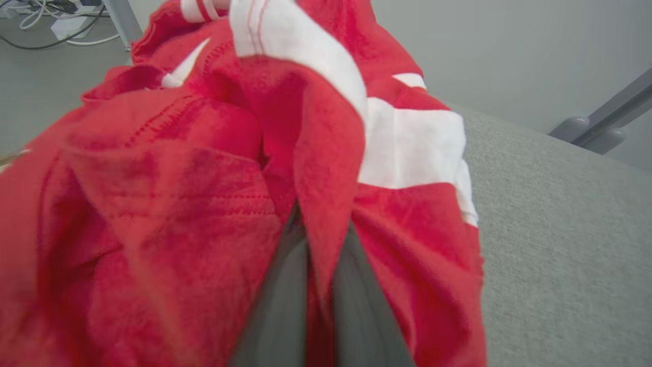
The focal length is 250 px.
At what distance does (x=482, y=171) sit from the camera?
0.173 meters

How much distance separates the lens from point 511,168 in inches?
6.99

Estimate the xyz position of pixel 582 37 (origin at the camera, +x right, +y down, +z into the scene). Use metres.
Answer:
(0.368, -0.196, 0.335)

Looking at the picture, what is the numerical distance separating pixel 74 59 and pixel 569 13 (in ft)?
4.238

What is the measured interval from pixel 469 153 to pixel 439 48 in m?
0.322

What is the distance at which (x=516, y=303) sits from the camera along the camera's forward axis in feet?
0.405

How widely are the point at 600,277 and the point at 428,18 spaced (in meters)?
0.401

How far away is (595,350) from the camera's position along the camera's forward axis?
4.44 inches

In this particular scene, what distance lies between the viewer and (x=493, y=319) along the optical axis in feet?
0.389

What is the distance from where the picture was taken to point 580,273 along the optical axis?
135mm

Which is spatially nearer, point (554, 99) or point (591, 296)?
point (591, 296)

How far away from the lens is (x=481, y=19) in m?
0.367

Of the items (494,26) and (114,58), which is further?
(114,58)

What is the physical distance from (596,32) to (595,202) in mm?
327

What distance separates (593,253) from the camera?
0.143m

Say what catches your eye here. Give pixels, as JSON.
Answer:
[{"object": "garment", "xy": [203, 203]}]

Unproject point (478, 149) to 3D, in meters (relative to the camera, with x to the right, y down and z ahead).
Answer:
(0.114, -0.019, 0.186)

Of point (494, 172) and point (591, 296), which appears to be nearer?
point (591, 296)
